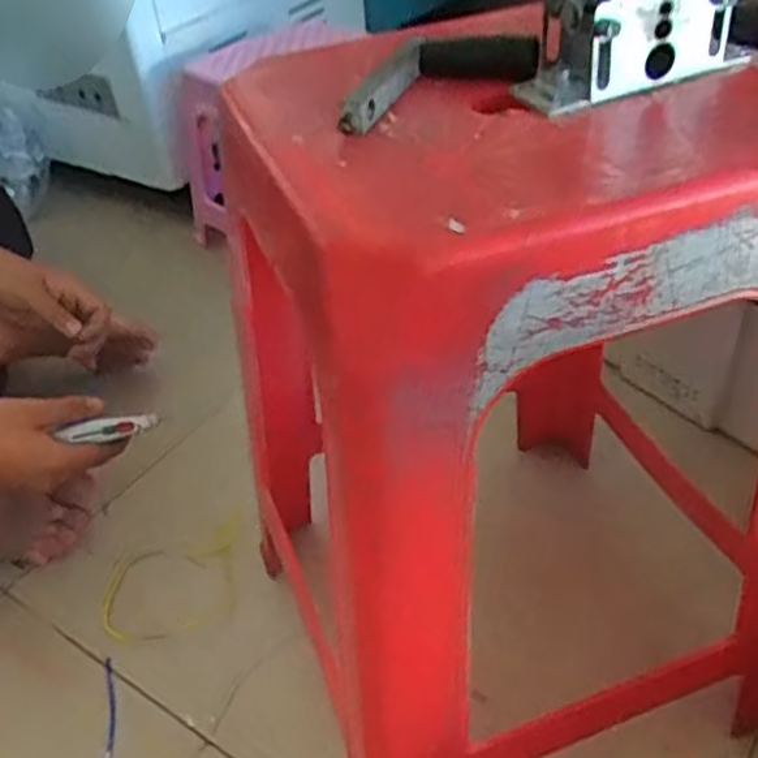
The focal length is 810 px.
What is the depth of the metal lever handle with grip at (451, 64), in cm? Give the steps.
Edge pixels: (342, 106), (538, 40)
True span ≈ 10.3 cm
Apparent span = √((538 - 342)² + (106 - 40)²) = 207 px
Depth = focal length × true span / apparent span = 810 × 10.3 / 207 = 40.3 cm
